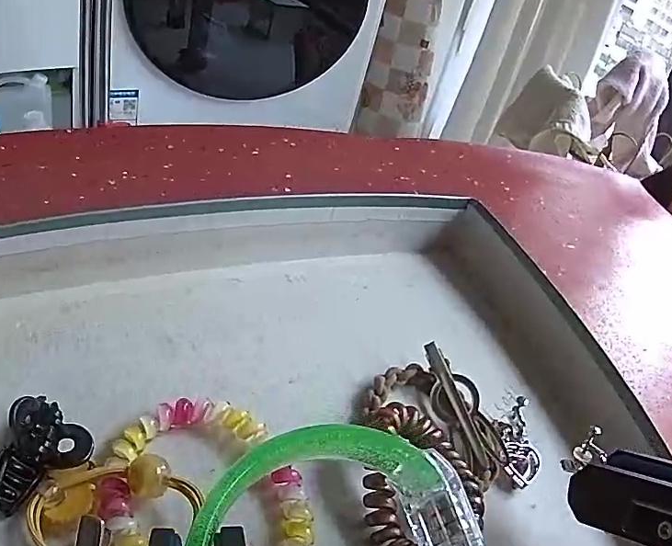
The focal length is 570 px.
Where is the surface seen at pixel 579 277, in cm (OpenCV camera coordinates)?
(16.1, -0.5, 35.0)

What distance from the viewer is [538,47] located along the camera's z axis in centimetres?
109.3

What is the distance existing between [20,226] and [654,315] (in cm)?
37.9

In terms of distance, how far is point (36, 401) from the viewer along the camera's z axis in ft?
0.458

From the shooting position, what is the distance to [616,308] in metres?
0.339

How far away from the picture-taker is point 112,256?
21.4 centimetres

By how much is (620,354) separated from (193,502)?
261 mm

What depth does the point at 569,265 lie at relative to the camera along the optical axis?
0.356 m

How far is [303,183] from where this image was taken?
1.086 ft

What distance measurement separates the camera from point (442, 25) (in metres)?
1.370

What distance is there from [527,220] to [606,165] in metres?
0.606

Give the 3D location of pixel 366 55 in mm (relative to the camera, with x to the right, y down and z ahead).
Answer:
(89, -497, 1234)

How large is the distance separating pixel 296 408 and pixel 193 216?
8.7 cm

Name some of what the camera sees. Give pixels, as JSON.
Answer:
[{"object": "green bangle", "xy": [377, 451]}]

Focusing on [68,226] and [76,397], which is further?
[68,226]

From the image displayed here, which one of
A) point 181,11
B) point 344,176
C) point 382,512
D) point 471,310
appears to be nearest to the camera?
point 382,512

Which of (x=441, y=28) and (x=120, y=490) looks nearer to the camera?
(x=120, y=490)

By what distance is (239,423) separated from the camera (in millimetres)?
175
